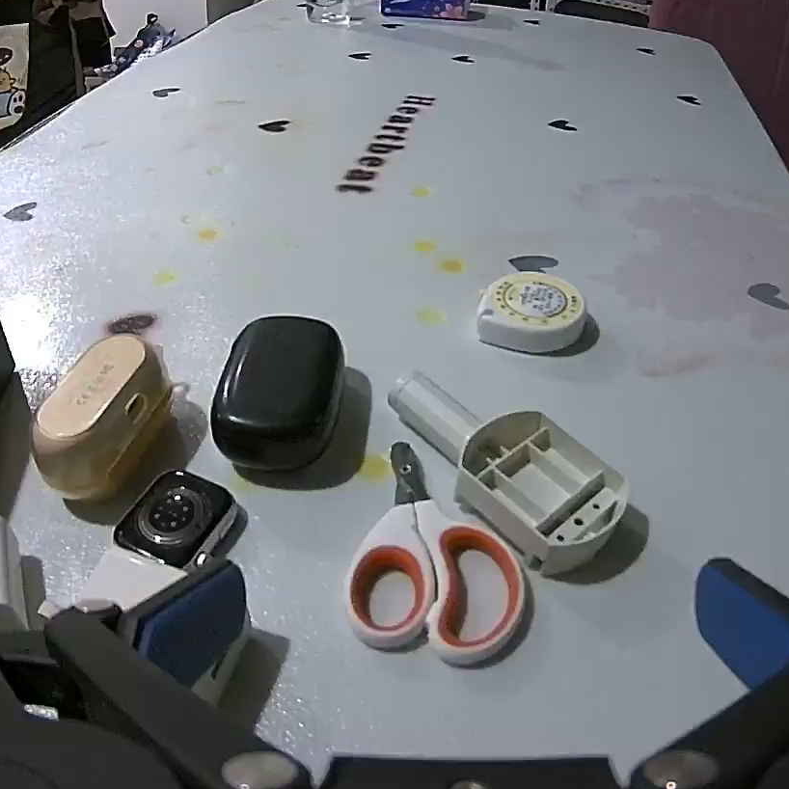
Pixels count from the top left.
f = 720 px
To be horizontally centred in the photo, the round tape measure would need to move left.
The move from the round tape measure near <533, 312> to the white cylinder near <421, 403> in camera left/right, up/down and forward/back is 0.05 metres to the left, 0.04 metres down and 0.06 metres back.
